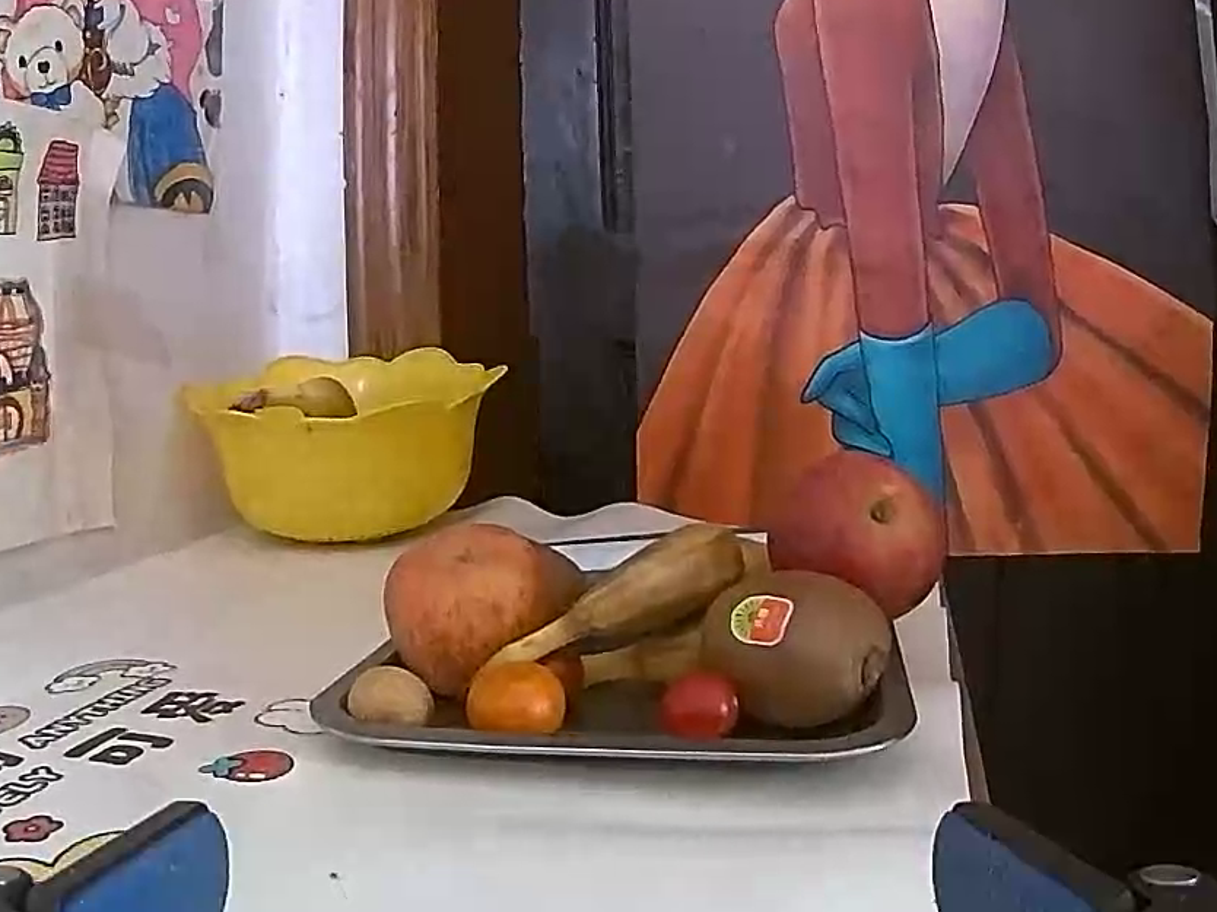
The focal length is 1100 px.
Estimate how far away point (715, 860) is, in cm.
28.9
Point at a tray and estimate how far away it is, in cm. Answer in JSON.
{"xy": [653, 744], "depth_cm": 33.8}
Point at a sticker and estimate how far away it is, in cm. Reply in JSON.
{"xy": [758, 620], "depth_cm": 36.5}
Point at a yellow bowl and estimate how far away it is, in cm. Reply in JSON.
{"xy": [377, 474], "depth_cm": 68.5}
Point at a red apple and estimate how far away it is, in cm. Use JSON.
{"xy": [855, 521], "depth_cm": 40.4}
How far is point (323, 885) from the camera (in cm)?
27.7
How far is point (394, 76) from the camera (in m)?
0.80
